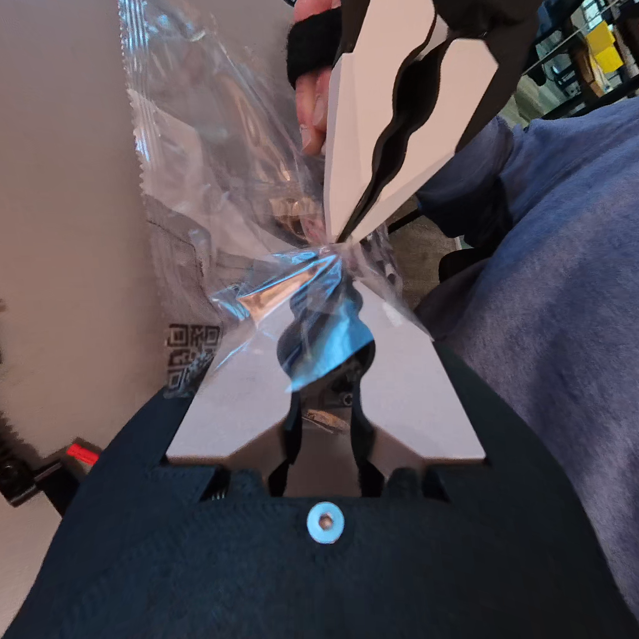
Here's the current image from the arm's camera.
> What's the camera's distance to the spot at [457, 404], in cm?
It's 7.3 centimeters away.
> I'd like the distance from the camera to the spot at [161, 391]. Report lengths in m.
The spot at [161, 391] sits about 0.080 meters away.
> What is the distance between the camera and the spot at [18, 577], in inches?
4.5 inches.
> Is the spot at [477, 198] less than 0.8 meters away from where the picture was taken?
Yes.
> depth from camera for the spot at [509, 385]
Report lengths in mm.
About 198 millimeters from the camera.
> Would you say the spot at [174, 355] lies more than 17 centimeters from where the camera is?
No.
